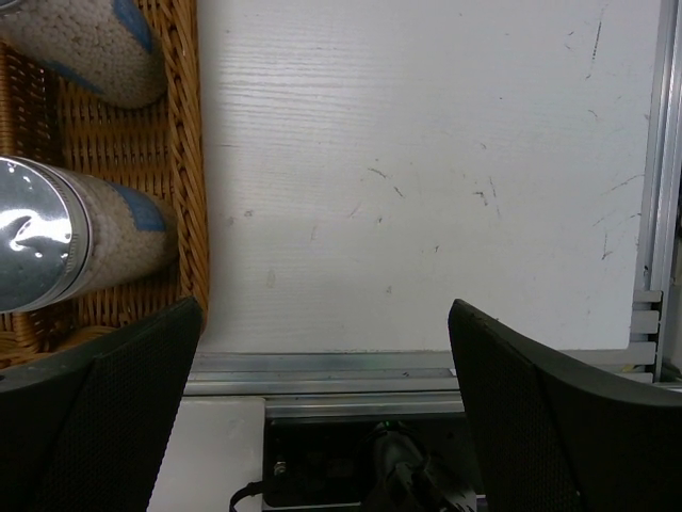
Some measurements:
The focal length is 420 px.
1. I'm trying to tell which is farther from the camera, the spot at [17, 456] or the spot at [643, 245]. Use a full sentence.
In terms of distance to the camera, between the spot at [17, 456] and the spot at [643, 245] the larger belongs to the spot at [643, 245].
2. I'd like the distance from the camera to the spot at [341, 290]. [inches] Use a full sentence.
The spot at [341, 290] has a depth from the camera of 12.8 in.
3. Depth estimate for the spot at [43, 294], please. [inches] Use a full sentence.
The camera depth at the spot at [43, 294] is 5.9 in.
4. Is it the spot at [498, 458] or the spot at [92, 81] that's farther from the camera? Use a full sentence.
Of the pair the spot at [498, 458] and the spot at [92, 81], the one farther out is the spot at [92, 81].
